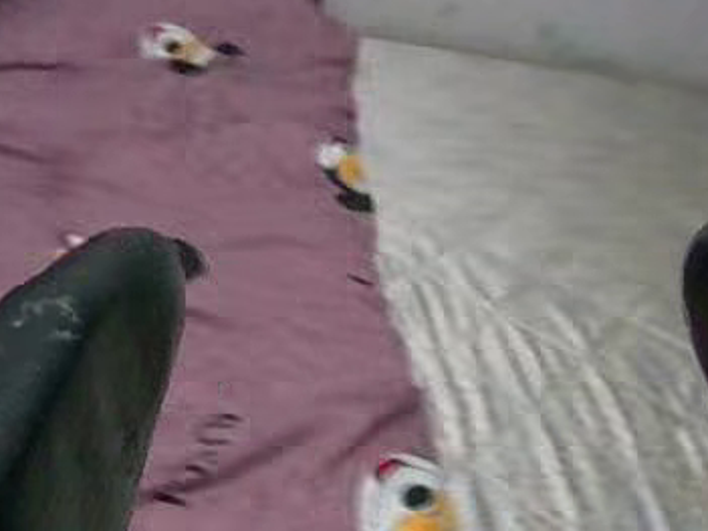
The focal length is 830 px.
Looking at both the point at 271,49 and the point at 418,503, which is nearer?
the point at 418,503

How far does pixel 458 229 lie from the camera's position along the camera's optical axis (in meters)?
0.875

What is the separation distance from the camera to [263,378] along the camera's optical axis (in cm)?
60.5

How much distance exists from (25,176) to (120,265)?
2.447 ft

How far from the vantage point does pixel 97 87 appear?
36.06 inches

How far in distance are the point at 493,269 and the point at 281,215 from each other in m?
0.219

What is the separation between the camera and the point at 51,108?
0.867 meters

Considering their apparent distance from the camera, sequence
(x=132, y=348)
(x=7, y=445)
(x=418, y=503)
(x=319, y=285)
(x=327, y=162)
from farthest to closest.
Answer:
(x=327, y=162) > (x=319, y=285) > (x=418, y=503) > (x=132, y=348) > (x=7, y=445)

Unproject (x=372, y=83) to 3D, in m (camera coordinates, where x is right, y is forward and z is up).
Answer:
(0.026, 1.147, 0.258)

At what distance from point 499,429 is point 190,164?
0.405 metres

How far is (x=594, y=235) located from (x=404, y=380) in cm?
39.3

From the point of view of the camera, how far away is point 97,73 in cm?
93.8

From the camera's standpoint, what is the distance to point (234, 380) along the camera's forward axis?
0.600m

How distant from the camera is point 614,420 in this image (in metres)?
0.675

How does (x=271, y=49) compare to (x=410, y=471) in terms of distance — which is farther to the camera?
(x=271, y=49)

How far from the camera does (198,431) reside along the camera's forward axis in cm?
55.6

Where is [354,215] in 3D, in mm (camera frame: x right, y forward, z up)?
(0, 835, 52)

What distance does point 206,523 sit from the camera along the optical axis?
1.653 ft

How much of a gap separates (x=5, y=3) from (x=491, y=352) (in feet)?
2.451

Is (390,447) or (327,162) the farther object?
(327,162)

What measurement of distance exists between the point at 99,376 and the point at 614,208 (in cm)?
96.6

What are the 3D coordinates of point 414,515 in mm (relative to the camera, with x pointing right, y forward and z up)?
(39, 535, -161)

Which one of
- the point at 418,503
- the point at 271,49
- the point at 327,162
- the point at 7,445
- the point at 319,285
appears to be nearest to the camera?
the point at 7,445
